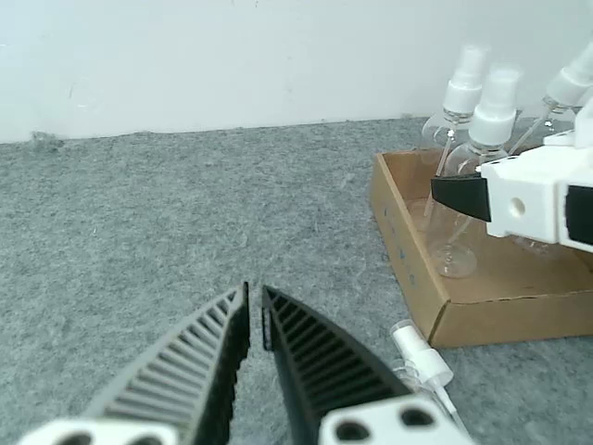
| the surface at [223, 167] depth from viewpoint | 367 mm |
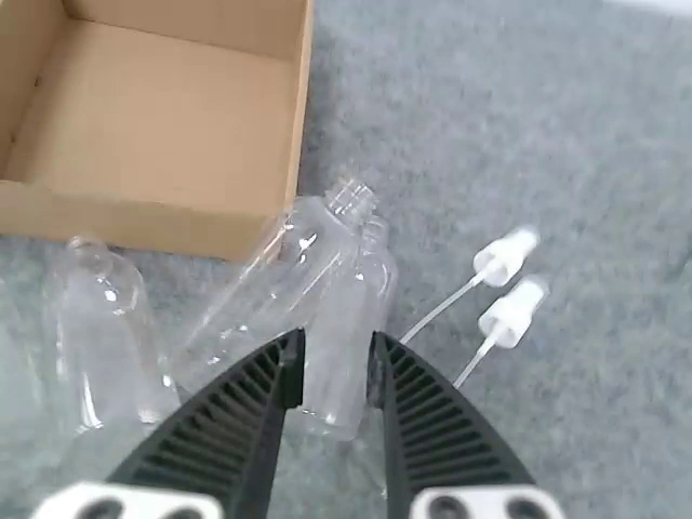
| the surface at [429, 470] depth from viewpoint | 83 mm |
